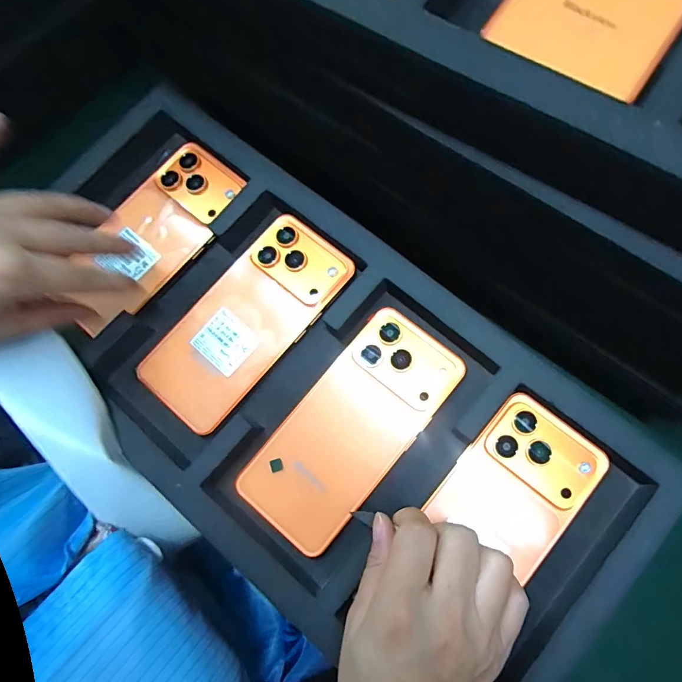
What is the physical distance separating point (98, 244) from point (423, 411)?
0.763ft

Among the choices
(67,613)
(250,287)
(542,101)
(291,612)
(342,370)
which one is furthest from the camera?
(250,287)

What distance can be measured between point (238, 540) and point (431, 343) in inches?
7.03

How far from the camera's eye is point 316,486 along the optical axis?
0.879 ft

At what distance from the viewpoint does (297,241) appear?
1.054ft

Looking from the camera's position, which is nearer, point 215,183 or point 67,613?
point 67,613

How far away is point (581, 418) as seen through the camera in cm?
23.8

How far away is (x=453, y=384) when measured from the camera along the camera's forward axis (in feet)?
0.884

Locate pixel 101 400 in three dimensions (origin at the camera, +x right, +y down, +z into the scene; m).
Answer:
(-0.156, 0.042, 0.292)

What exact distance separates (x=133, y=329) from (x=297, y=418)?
13.9 centimetres

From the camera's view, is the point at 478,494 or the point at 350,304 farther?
the point at 350,304

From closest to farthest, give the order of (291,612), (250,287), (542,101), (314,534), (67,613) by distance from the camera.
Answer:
1. (542,101)
2. (67,613)
3. (291,612)
4. (314,534)
5. (250,287)

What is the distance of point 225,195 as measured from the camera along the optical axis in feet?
1.131

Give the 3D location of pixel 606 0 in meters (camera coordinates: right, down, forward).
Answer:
(0.122, -0.153, 0.191)

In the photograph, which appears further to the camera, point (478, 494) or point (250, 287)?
point (250, 287)

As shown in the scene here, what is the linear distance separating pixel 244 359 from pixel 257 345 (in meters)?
0.013

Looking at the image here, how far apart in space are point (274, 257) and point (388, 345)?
0.110 meters

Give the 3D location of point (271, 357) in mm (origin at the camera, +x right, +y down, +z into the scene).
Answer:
(-47, 13, 300)

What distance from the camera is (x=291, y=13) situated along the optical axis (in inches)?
8.30

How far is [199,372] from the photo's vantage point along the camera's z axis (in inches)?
12.11

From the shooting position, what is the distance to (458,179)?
0.822 feet

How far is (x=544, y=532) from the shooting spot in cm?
23.0

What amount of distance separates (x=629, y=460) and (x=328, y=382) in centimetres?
19.7
